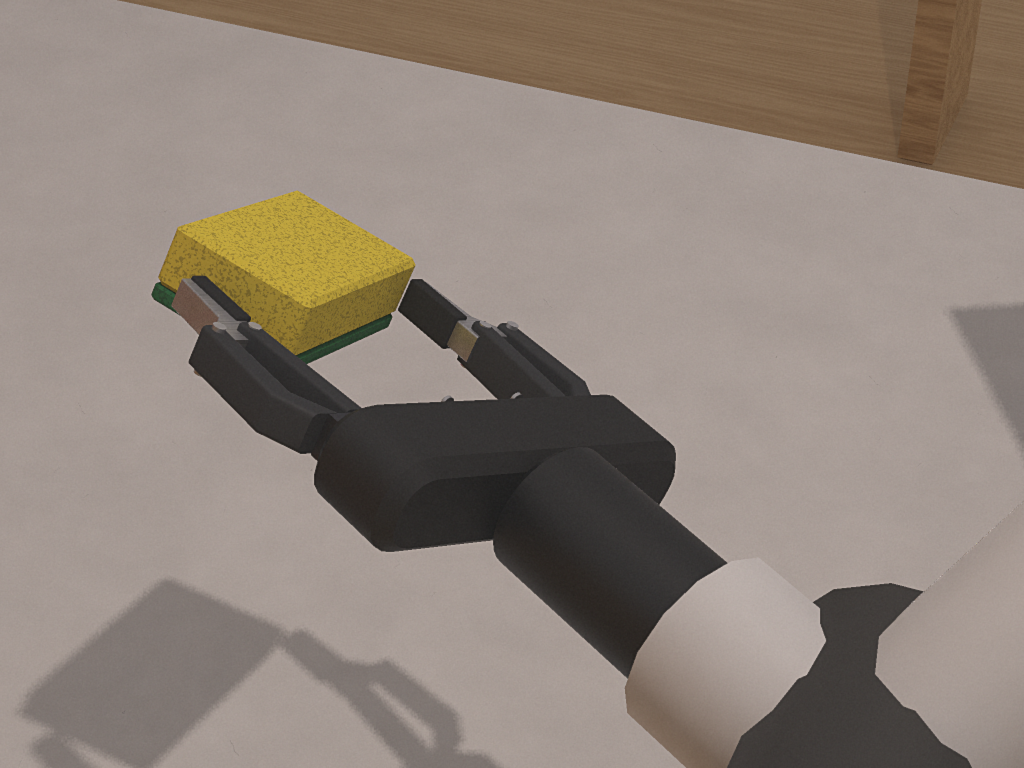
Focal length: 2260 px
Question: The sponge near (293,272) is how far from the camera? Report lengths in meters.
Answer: ~0.761 metres.

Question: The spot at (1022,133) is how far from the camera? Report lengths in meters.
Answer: ~3.027 metres.

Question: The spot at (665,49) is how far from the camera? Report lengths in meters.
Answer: ~3.205 metres.

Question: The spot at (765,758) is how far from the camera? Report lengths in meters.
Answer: ~0.608 metres.

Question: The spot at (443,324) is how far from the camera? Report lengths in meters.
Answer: ~0.813 metres.

